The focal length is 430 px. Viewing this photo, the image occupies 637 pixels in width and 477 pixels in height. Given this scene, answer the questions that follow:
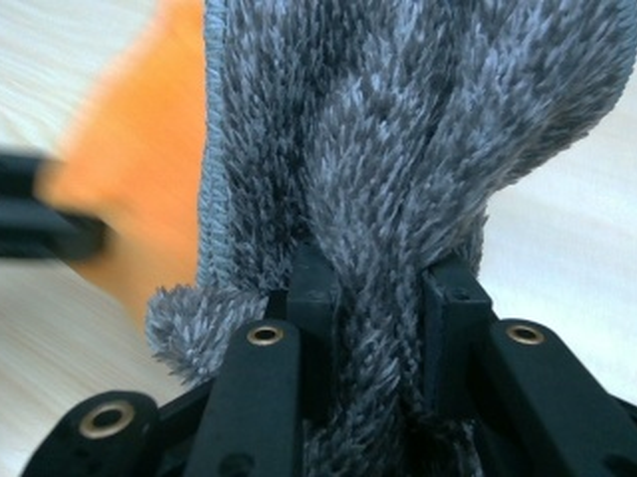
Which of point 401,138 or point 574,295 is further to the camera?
point 574,295

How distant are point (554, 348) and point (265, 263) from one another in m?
0.05

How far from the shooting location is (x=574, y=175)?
254mm

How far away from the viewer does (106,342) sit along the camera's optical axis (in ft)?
0.71

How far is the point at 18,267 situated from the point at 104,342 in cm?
7.6

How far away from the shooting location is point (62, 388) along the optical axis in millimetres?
207

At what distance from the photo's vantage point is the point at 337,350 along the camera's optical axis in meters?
0.08

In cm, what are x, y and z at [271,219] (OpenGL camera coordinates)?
(-0.9, 0.4, -8.5)

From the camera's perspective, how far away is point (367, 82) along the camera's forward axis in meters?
0.07

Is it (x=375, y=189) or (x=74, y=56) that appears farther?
(x=74, y=56)

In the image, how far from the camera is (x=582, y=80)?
6.6 centimetres

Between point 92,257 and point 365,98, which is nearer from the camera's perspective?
point 365,98

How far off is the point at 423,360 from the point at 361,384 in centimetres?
1.2

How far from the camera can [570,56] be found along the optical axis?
0.205 ft

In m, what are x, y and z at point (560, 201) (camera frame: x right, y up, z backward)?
(0.140, 0.021, -0.244)

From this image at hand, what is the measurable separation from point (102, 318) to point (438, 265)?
20.2cm

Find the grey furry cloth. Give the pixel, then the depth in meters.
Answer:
(409, 120), 0.069 meters

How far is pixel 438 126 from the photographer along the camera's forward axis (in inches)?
2.74
